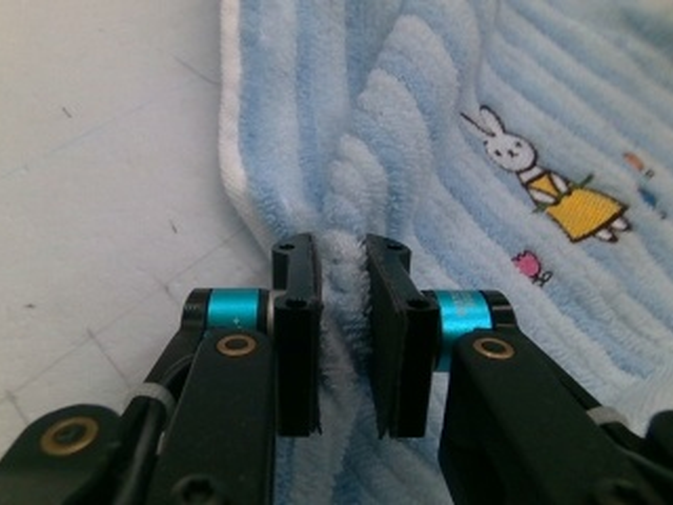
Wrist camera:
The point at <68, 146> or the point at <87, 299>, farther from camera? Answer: point at <68, 146>
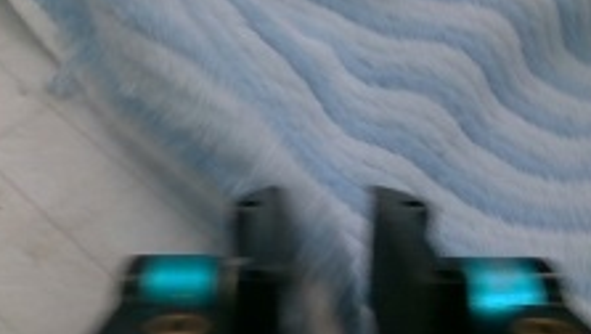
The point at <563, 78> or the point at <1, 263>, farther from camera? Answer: point at <563, 78>
